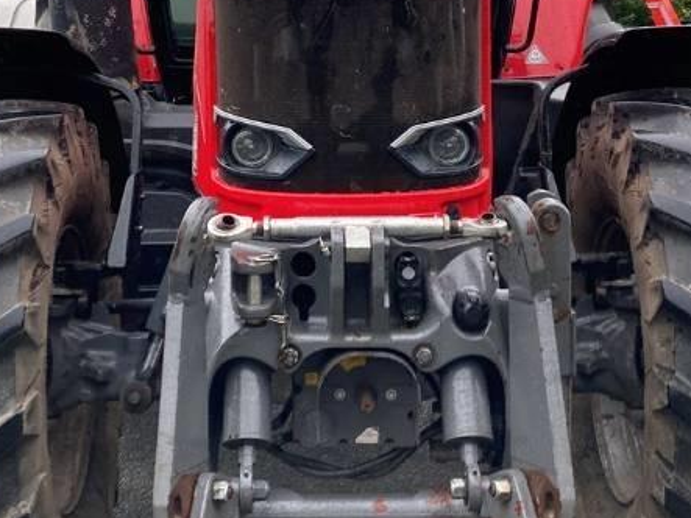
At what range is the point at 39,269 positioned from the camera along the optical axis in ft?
8.63

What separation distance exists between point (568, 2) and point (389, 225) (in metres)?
2.19

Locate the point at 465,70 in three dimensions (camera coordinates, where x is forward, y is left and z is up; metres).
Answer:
(2.80, -0.28, 0.43)

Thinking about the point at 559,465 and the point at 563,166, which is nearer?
the point at 559,465

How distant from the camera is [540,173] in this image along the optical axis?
12.0 ft

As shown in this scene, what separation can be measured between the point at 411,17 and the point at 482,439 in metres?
0.92

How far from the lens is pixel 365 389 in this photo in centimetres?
263

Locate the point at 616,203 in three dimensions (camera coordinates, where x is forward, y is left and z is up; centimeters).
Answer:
(298, -66, 14)

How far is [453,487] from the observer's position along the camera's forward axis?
247cm

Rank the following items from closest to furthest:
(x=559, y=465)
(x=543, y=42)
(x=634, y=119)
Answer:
(x=559, y=465) → (x=634, y=119) → (x=543, y=42)

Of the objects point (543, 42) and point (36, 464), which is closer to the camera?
point (36, 464)

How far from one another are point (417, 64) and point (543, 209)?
1.41 feet

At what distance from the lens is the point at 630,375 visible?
2.89 m

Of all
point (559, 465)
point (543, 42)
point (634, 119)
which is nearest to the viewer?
point (559, 465)

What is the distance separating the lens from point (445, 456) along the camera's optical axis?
2.72 metres

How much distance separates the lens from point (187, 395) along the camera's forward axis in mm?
2545

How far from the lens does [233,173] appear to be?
2.84m

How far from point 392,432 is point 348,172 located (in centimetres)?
59

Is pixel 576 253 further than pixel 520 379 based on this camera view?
Yes

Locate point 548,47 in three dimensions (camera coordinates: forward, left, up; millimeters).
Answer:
(4331, -725, 755)

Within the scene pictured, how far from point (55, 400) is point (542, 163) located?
1580 mm

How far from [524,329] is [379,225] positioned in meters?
0.37

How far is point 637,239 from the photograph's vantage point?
9.00 feet
